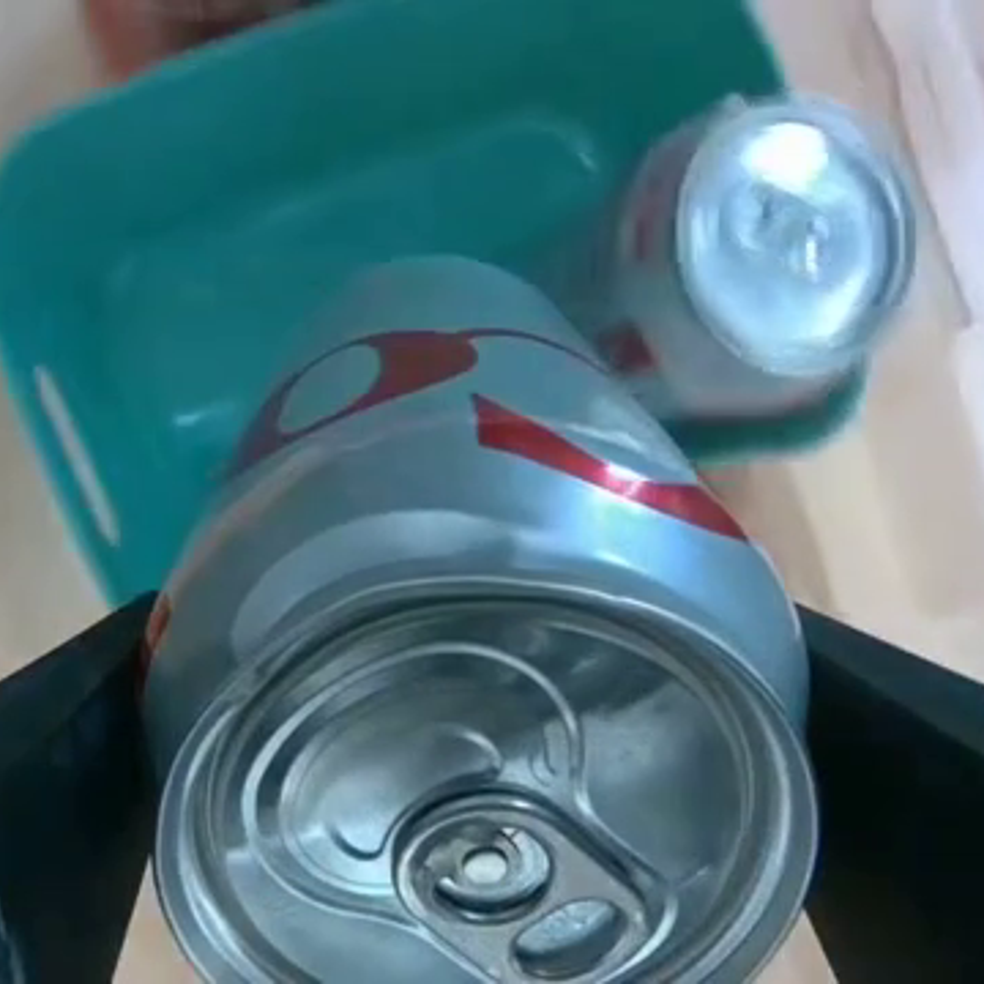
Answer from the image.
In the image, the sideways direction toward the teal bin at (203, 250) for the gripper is left.
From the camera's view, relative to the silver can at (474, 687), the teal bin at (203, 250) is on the left.
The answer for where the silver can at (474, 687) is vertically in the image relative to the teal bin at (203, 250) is down.
